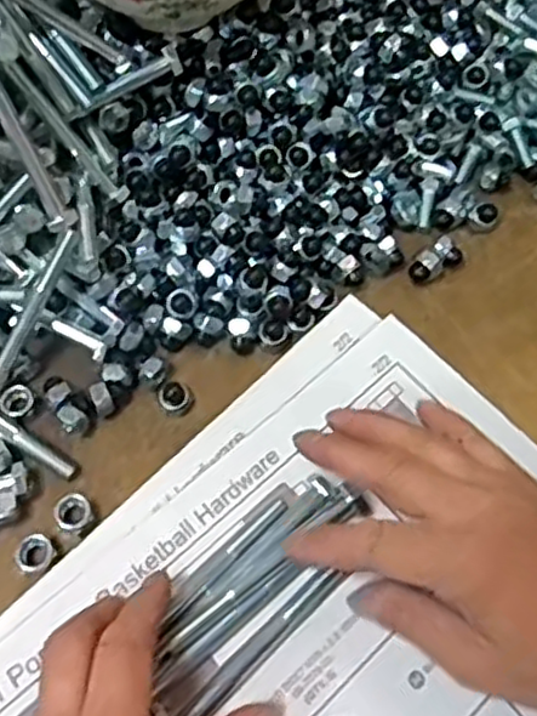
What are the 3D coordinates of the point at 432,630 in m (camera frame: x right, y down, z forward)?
(0.065, 0.107, 0.338)

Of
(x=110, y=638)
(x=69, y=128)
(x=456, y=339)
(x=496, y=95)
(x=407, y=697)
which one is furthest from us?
(x=496, y=95)

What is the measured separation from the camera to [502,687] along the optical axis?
326mm

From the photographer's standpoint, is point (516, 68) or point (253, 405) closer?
point (253, 405)

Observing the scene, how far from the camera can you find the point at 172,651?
348mm

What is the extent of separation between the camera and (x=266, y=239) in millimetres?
436

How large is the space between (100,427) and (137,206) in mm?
119

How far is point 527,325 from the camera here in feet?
1.470

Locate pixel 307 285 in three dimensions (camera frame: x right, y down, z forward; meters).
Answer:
(0.021, -0.040, 0.431)

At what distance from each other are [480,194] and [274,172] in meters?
0.139

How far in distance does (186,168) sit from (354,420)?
0.168 meters

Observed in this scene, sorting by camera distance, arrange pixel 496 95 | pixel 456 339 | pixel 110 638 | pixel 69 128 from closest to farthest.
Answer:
pixel 110 638 → pixel 69 128 → pixel 456 339 → pixel 496 95

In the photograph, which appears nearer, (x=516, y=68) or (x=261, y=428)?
(x=261, y=428)

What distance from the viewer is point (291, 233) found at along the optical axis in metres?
0.439

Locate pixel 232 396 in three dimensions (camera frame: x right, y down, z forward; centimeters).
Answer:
(-1.9, 1.9, 42.9)

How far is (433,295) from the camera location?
45.7 cm

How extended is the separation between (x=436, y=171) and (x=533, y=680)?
28.4 cm

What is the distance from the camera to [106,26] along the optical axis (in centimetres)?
41.9

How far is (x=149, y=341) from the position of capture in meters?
0.430

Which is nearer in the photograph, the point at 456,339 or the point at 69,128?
the point at 69,128

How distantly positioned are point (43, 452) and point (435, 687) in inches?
8.20

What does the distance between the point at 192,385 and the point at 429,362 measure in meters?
0.125

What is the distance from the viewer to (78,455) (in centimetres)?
41.1
